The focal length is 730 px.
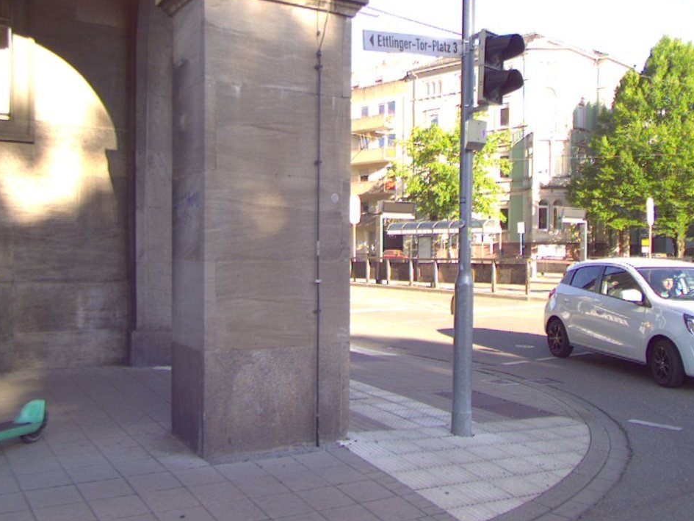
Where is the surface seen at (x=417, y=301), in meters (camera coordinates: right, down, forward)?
(1.97, 1.12, 20.66)

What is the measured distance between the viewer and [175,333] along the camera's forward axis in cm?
551

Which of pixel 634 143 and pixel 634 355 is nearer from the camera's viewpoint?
pixel 634 355

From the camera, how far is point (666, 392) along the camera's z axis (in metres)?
8.30

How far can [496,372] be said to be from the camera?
31.1 feet

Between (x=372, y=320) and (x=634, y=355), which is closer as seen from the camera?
(x=634, y=355)

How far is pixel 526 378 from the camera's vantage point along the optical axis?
29.6 ft

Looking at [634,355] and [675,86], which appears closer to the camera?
[634,355]

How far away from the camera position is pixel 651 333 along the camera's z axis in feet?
30.2

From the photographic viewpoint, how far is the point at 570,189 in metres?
51.6

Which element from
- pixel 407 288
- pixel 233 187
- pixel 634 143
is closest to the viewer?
pixel 233 187

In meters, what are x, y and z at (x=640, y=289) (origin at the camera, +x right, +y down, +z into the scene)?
(3.73, 0.35, 9.42)

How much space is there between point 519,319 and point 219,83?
12.2 meters

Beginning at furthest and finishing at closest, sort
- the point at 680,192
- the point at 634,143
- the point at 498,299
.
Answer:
the point at 680,192, the point at 634,143, the point at 498,299

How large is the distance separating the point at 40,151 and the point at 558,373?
6.82 m

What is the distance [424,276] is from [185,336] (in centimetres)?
2153

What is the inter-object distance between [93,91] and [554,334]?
7591mm

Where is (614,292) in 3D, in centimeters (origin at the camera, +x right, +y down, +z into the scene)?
(358, 41, 996)

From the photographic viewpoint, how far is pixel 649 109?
48.2 metres

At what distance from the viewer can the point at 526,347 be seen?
11.8m

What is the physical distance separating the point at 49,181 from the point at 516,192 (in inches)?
1999

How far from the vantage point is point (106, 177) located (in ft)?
26.1

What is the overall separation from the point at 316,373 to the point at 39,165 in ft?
12.3
